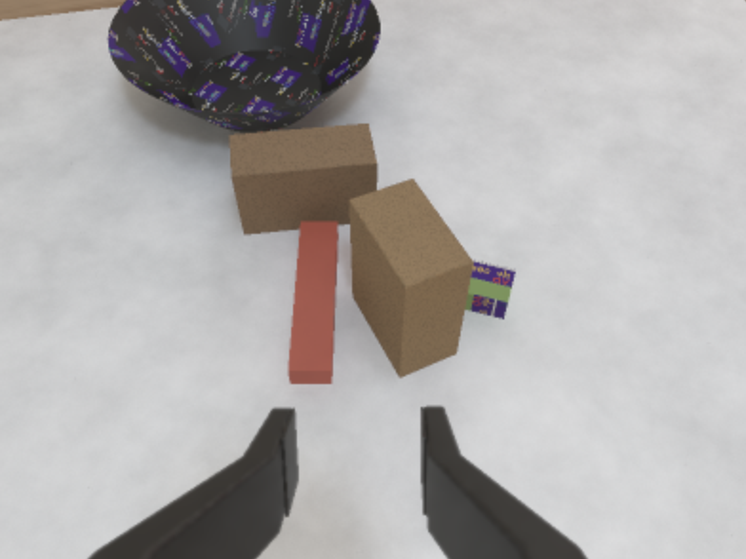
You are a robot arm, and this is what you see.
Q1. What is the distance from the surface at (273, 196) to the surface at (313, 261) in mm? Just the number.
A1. 62

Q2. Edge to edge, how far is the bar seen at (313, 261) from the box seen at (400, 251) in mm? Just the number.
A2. 13

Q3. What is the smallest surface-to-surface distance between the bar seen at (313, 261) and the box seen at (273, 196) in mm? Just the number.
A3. 7

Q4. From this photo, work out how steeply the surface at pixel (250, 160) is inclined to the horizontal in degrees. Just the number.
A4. 0

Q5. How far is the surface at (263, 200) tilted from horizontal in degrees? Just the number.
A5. 90

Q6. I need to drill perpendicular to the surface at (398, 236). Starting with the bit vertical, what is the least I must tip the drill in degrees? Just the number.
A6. 0

